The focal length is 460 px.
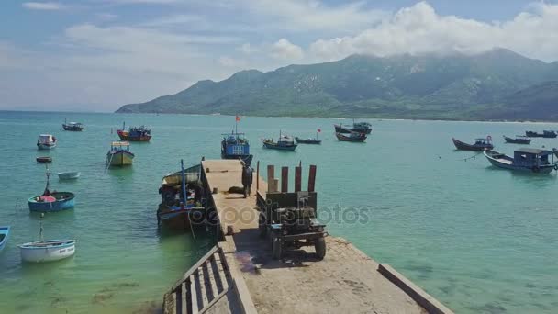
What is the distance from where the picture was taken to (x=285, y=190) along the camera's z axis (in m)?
17.3

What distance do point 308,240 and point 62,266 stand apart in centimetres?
1094

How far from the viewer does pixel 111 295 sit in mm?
15938

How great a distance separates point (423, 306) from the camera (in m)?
11.2

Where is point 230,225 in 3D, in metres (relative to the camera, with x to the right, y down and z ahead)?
(-1.83, 2.59, 17.31)

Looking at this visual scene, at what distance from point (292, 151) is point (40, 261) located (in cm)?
5734

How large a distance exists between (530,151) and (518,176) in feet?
12.0

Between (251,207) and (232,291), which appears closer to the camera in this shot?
(232,291)

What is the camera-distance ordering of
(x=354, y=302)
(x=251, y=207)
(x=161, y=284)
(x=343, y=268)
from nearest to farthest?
(x=354, y=302), (x=343, y=268), (x=161, y=284), (x=251, y=207)

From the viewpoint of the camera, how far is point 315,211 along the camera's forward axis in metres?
14.7

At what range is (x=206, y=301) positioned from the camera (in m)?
12.5

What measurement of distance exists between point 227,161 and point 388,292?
27.7 m

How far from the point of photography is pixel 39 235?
932 inches

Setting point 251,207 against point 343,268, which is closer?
point 343,268

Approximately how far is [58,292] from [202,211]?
913 centimetres

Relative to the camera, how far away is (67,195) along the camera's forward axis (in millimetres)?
29609

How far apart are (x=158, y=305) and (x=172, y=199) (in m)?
10.9

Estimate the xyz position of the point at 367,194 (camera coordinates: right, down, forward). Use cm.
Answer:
(709, 298, 3656)

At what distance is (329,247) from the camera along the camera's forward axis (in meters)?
15.7

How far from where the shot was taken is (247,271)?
13359 mm

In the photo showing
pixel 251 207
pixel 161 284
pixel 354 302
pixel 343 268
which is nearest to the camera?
pixel 354 302

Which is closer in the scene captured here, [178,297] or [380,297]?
[380,297]

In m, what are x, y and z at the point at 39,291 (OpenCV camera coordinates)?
(-8.64, 4.84, 16.42)
